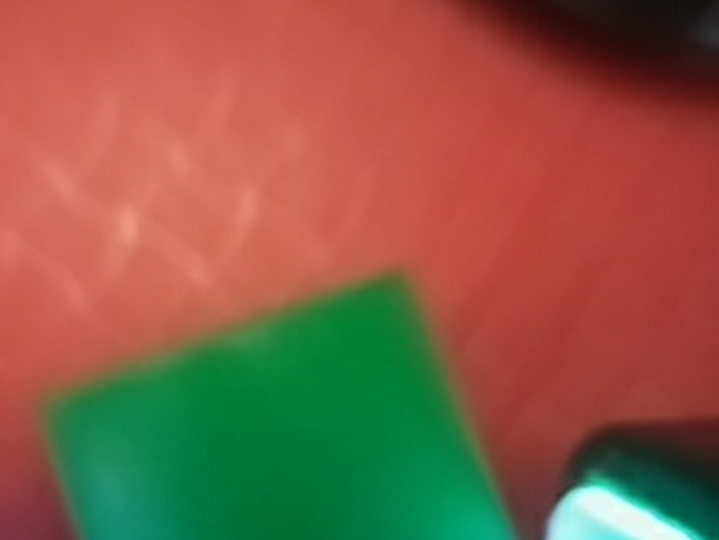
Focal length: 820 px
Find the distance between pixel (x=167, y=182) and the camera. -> 0.083 m
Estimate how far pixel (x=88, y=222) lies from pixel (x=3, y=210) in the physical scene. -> 0.009 m
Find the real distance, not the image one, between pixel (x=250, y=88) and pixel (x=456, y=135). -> 0.023 m
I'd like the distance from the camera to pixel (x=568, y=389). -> 0.090 m
